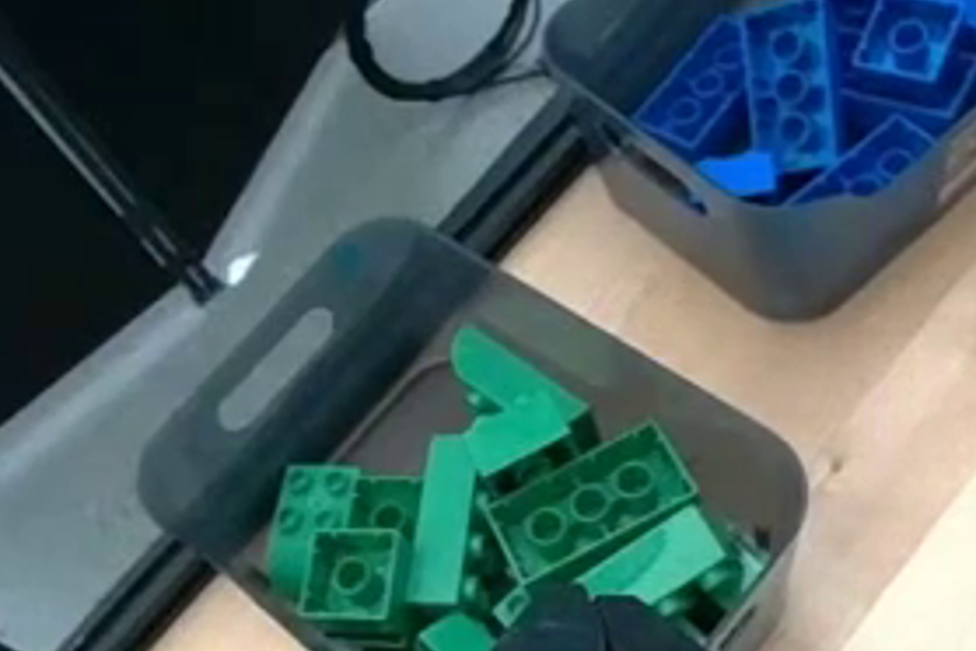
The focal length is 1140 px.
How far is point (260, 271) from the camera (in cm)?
165.6
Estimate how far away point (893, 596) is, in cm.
38.2
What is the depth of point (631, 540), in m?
0.352
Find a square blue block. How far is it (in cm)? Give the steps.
Pixel: (792, 57)
Edges: (785, 2), (798, 170)
Size in pixels = sqrt((798 - 785)**2 + (170 - 2)**2) = 169 px
Real size ~ 6.5 cm
Depth = focal length * real size / size in pixels = 1140 * 6.5 / 169 = 43.8 cm
